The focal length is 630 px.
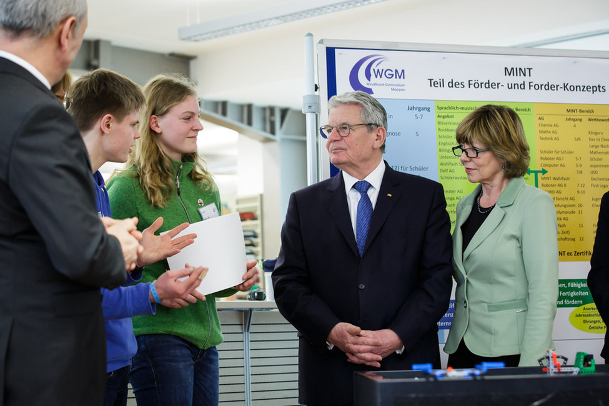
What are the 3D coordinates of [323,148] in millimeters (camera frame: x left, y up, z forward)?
(-85, 248, 2863)

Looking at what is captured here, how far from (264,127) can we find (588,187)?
6.94 meters

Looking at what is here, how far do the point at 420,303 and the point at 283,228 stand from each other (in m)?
0.62

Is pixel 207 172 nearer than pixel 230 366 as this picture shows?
Yes

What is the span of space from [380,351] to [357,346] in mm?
84

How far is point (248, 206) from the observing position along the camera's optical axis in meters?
10.3

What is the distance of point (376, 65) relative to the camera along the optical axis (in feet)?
9.77

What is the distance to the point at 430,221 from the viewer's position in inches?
95.1

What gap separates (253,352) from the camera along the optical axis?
3.75 meters

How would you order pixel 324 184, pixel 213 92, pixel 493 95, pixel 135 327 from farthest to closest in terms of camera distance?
pixel 213 92
pixel 493 95
pixel 324 184
pixel 135 327

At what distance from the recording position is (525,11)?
628 cm

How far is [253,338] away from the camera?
12.3 feet

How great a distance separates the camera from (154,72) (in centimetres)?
814

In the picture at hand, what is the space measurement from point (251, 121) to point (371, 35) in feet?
8.97

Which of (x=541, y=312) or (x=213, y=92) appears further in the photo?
(x=213, y=92)

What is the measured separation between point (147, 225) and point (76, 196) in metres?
0.99

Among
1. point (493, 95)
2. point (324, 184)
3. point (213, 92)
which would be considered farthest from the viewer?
point (213, 92)

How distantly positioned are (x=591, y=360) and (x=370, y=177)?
114 centimetres

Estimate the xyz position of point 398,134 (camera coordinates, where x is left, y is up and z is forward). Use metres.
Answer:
(-0.44, 0.32, 2.96)

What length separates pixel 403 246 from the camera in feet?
7.76

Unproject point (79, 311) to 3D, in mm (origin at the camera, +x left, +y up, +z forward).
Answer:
(474, -228, 1331)

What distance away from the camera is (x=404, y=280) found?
7.68 feet

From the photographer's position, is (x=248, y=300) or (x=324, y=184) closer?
(x=324, y=184)
